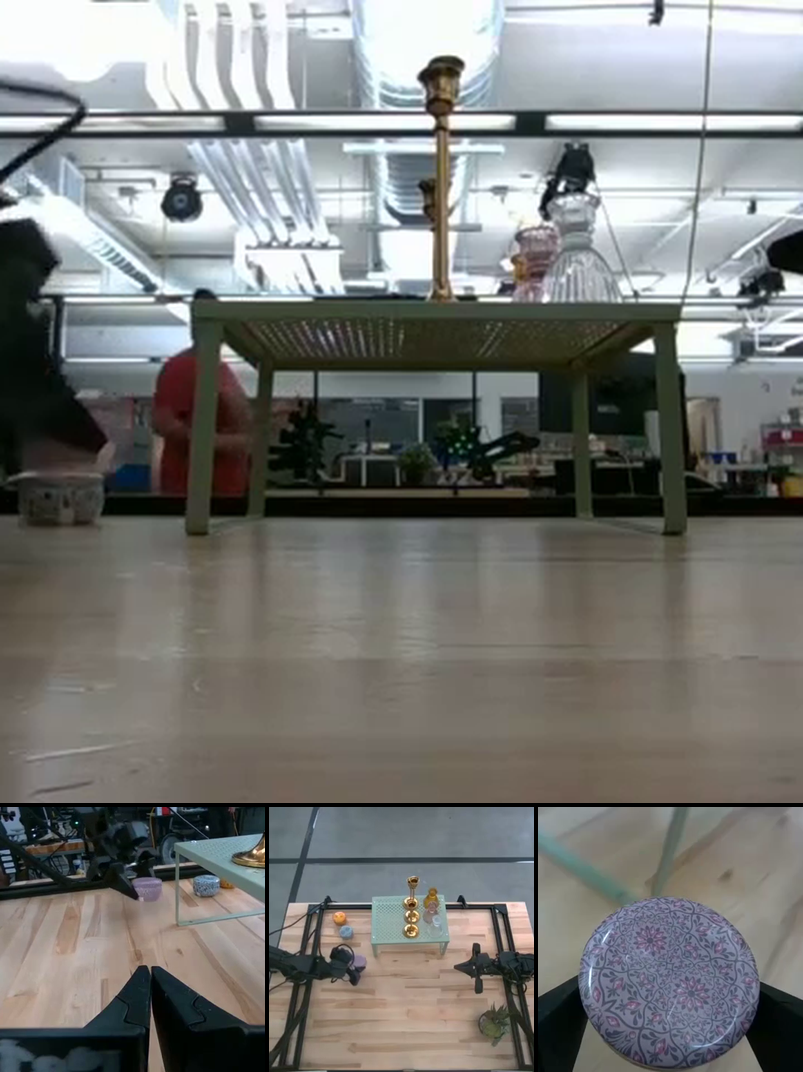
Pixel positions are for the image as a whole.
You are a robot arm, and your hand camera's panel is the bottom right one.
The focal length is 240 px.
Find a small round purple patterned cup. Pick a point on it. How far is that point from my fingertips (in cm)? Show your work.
Where the fingertips would meet: pixel (662, 983), depth: about 11.0 cm
Small round purple patterned cup: pixel (670, 980), depth: about 7.6 cm
Forward = object depth - fingertip depth = 7.6 - 11.0 = -3.4 cm
Right of the fingertips: about -0.1 cm
Down from the fingertips: about -0.7 cm
Straight-line distance = sqrt(forward^2 + right^2 + down^2) = sqrt((-3.4)^2 + (-0.1)^2 + (-0.7)^2) = 3.5 cm
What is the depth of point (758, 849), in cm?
28.2
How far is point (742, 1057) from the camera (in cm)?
15.7
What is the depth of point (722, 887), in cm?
23.7
